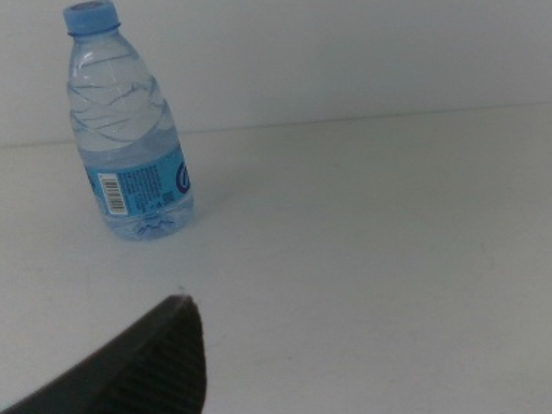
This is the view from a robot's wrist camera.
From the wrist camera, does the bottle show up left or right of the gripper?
left
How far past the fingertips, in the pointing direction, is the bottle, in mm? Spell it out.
three hundred twenty-three millimetres
